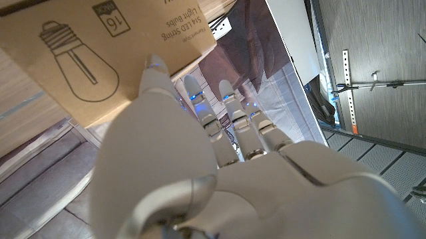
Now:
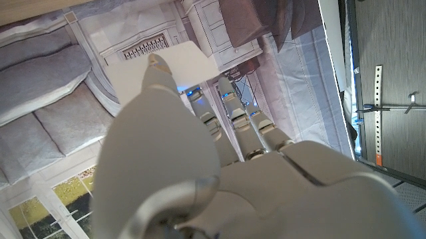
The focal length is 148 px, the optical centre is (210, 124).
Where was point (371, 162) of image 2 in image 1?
[349, 132]
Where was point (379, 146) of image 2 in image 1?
[353, 118]
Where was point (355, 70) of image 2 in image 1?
[325, 55]
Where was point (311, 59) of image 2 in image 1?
[285, 90]
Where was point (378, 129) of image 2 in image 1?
[351, 104]
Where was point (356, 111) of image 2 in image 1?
[331, 92]
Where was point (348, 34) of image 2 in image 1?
[315, 23]
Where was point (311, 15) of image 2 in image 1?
[279, 56]
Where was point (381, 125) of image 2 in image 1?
[353, 100]
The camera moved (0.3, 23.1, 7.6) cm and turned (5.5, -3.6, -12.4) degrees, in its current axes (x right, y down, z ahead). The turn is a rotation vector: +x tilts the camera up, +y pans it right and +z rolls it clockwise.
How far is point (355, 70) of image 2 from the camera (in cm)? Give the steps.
Match in image 1: (325, 55)
Lens distortion: small, but non-square pixels can throw off triangulation
Depth by eye ~ 135.1 cm
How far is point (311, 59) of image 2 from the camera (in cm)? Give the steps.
Match in image 1: (285, 90)
Lens distortion: small, but non-square pixels can throw off triangulation
Depth by eye ~ 56.9 cm
